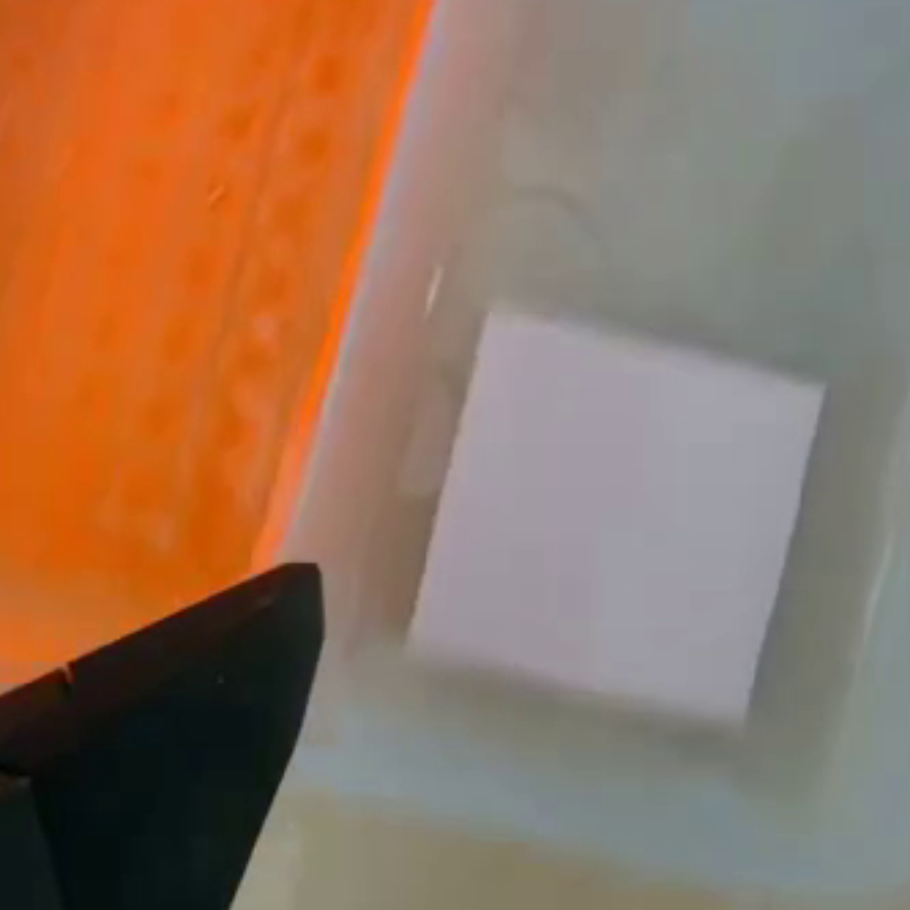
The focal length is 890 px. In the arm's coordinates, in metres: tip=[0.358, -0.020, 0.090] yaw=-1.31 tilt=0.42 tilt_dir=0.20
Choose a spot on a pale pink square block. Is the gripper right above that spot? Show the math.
Pale pink square block: at (621, 509)
Spot straight below the gripper: (601, 577)
Offset right in the picture: about 0.004 m
Offset up in the picture: about 0.015 m
Picture right, in the arm's axes = (cos(yaw), sin(yaw)) = (cos(-1.31), sin(-1.31)) = (0.258, -0.966)
Picture up, in the arm's axes = (-sin(yaw), cos(yaw)) = (0.966, 0.258)
Move = offset right * picture right + offset up * picture up = 0.004 * (0.258, -0.966) + 0.015 * (0.966, 0.258) = (0.016, 0.000) m
Goal = tip + move = (0.358, -0.020) + (0.016, 0.000) = (0.374, -0.020) m
Distance to move = sqrt(0.016^2 + 0.000^2) = 0.016 m
Lined up (within 0.02 m)? 0.016 < 0.02, so yes
